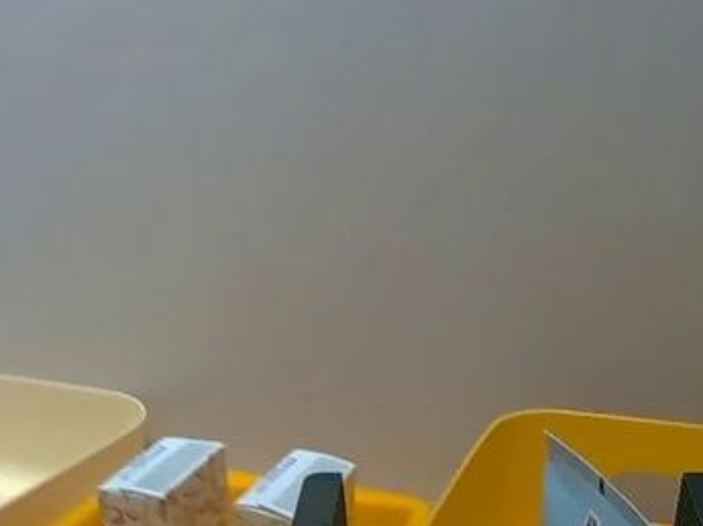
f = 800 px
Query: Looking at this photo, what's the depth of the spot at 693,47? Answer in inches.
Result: 15.1 inches
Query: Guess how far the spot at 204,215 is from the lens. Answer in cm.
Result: 51.2 centimeters
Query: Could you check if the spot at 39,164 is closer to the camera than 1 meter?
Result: yes
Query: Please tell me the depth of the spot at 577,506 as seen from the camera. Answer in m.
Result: 0.213 meters
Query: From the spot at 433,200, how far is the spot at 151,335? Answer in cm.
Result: 21.8 centimeters
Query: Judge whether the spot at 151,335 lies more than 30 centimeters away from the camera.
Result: yes
